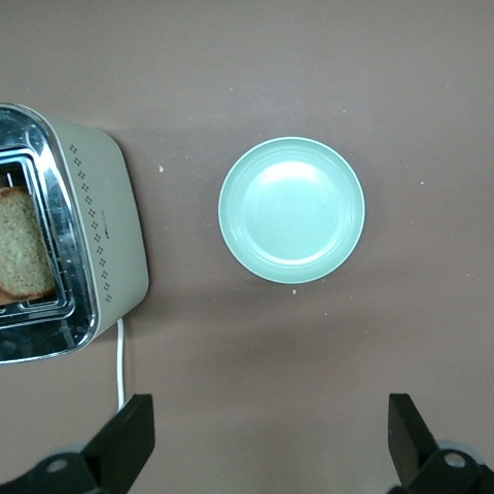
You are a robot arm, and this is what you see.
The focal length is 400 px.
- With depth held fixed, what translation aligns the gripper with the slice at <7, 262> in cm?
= 25.1 left / 3.5 up
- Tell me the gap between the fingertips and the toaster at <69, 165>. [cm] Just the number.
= 34.2
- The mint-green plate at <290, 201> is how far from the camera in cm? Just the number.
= 55.7
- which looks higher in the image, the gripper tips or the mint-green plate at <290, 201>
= The mint-green plate at <290, 201>
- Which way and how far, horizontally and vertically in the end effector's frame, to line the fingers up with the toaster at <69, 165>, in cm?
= 21.4 left / 12.7 up
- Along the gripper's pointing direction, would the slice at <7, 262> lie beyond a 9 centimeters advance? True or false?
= True
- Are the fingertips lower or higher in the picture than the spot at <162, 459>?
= Higher
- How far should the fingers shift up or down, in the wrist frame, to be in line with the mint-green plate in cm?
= 9.7 up
